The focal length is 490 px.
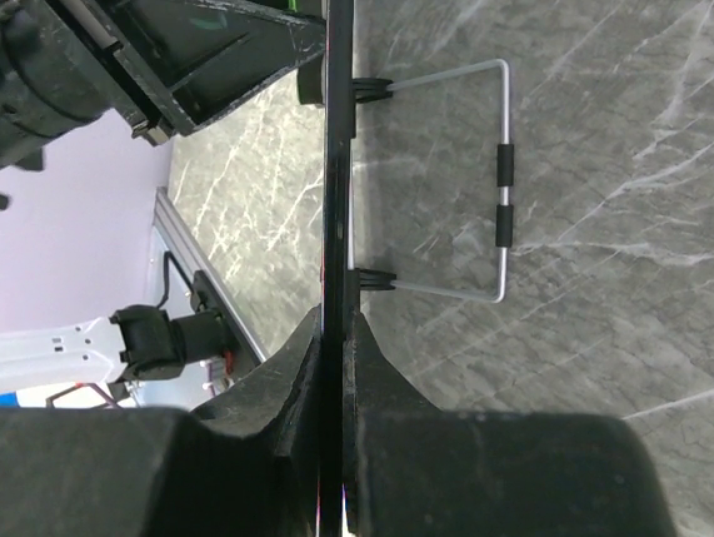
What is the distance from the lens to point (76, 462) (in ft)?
0.104

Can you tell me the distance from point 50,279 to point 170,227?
22.3 cm

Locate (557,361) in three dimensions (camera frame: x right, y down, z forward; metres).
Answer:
(0.121, 0.056, 0.299)

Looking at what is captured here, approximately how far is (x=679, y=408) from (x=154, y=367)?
1.724 ft

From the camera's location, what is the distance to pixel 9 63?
0.220 metres

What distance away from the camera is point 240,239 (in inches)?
23.91

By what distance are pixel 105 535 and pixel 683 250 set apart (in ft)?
0.897

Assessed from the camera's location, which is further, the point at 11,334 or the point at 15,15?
the point at 11,334

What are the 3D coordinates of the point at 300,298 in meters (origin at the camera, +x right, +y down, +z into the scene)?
(-0.059, 0.031, 0.516)

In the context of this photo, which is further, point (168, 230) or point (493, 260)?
point (168, 230)

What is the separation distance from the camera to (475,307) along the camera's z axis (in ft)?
1.120

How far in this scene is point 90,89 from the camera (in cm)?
23.3

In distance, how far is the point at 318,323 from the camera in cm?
12.6

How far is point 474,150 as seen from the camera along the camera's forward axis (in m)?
0.324

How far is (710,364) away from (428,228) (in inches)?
7.49

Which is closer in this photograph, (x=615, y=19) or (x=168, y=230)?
(x=615, y=19)

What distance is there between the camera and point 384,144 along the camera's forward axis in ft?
1.274

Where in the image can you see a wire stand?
(505, 165)
